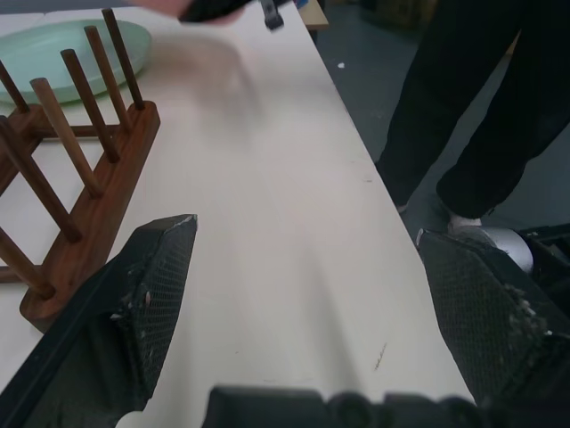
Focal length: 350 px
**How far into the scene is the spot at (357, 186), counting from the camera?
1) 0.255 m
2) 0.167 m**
1

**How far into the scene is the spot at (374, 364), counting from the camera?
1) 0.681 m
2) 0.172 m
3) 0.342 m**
2

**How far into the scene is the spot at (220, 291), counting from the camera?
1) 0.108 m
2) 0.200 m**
2

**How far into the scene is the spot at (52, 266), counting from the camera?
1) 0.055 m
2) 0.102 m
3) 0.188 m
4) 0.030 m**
3

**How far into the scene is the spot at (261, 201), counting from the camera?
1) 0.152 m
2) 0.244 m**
2

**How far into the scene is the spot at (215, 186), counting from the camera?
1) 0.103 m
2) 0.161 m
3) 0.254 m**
3

